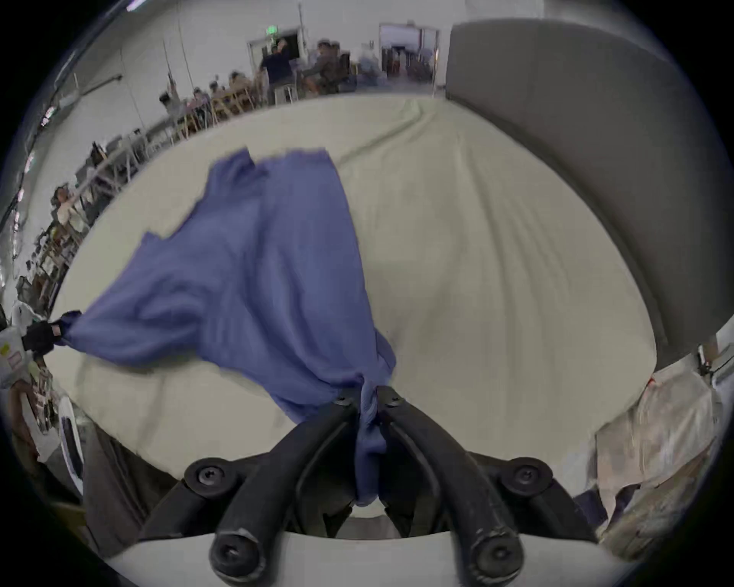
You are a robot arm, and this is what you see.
1. nearer the camera? the surface at (207, 166) or the surface at (275, 129)
[a] the surface at (275, 129)
[b] the surface at (207, 166)
b
2. nearer the camera? the surface at (393, 187) or the surface at (489, 372)
[a] the surface at (489, 372)
[b] the surface at (393, 187)
a
3. nearer the camera? the surface at (403, 224) or the surface at (229, 132)
[a] the surface at (229, 132)
[b] the surface at (403, 224)
b
4. Report the depth value at the surface at (539, 225).
[a] 26 centimeters
[b] 112 centimeters
[c] 54 centimeters
[d] 12 centimeters
a
5. Give me the direct distance from the surface at (403, 224) to the surface at (275, 129).
[a] 63 centimeters
[b] 29 centimeters
a
